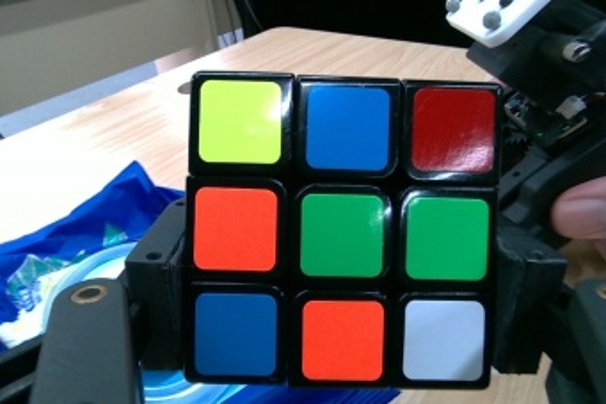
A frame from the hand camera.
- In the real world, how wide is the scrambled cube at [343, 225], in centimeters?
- Around 6.0 cm across.
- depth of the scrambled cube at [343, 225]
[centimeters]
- It's 7.7 cm away.
